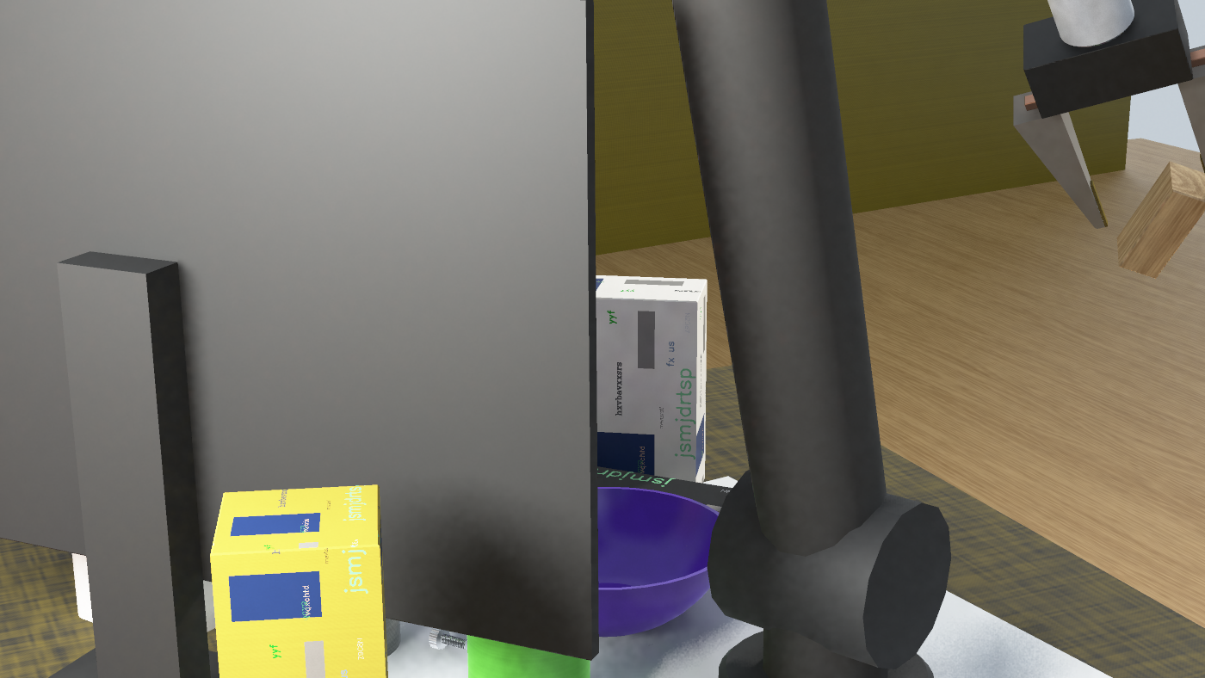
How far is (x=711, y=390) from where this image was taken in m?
1.56

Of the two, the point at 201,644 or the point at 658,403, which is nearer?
the point at 201,644

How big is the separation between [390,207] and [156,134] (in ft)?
0.44

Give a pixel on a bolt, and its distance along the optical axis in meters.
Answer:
(445, 639), 1.088 meters

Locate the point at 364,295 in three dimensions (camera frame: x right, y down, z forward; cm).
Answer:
(-11.3, -2.1, 84.9)

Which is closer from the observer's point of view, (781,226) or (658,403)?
(781,226)

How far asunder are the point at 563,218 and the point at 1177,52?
0.52 m

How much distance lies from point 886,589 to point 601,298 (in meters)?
0.41

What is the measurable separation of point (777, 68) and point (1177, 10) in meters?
0.46

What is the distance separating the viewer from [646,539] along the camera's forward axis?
1.19m

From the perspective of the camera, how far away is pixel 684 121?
537.2 cm

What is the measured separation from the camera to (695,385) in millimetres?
1278

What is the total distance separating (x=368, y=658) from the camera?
0.76 metres

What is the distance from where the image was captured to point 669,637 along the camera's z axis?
3.630 feet

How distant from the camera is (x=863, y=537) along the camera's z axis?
919mm

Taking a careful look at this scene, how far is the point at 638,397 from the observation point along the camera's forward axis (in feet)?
4.22

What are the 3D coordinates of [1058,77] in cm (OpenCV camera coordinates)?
(29.5, -17.0, 115.3)

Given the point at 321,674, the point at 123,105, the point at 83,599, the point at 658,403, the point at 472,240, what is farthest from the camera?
the point at 658,403
